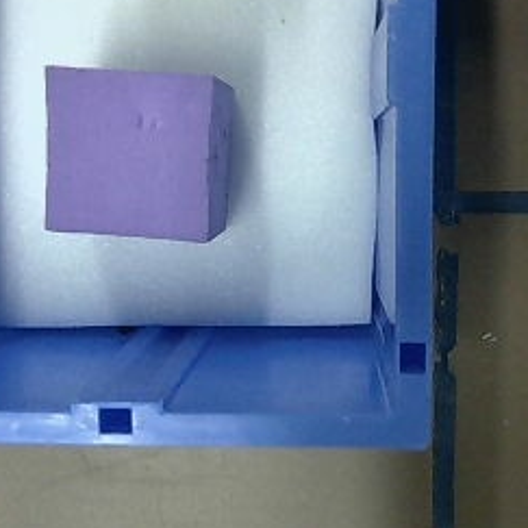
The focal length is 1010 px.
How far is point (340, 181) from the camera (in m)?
0.417
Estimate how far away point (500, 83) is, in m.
0.442
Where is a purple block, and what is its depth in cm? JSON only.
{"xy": [137, 140], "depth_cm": 36.0}
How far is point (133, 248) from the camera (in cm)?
41.7
